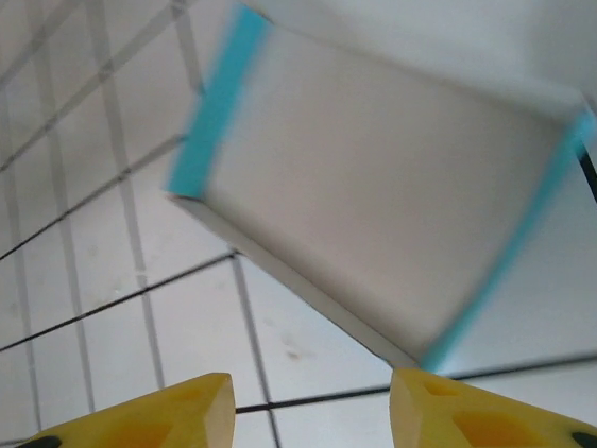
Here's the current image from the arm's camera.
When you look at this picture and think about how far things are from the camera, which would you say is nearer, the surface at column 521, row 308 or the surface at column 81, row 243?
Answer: The surface at column 521, row 308.
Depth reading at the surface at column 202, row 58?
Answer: 12.3in.
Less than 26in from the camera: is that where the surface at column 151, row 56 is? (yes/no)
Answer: Yes.
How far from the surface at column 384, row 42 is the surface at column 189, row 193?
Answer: 6.2in.
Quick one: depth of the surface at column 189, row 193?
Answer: 11.6in.
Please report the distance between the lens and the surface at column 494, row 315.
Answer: 7.5in.
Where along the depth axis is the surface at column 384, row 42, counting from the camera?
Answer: 9.1in.
